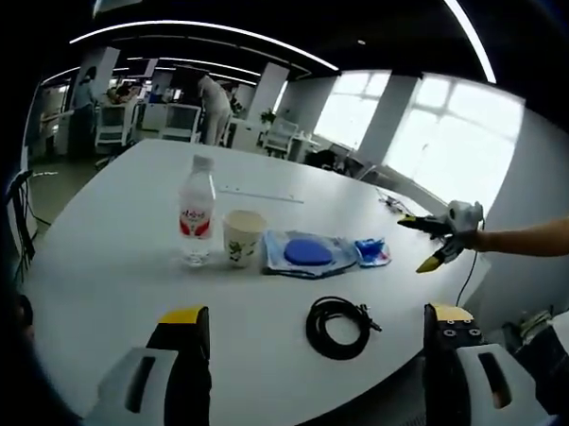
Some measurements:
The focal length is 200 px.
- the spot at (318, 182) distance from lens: 99.7 cm
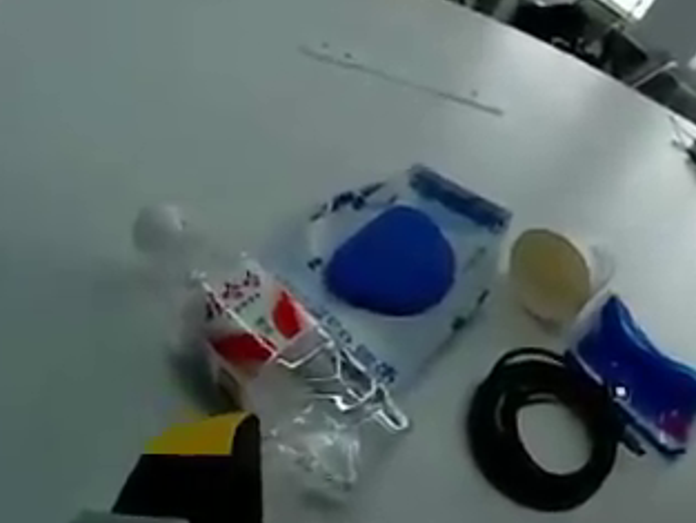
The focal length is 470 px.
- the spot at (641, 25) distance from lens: 248.3 cm
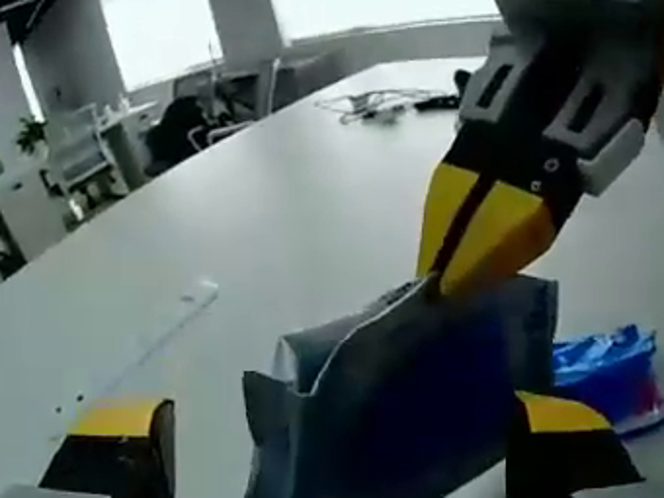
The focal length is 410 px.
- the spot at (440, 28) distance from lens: 199.3 cm
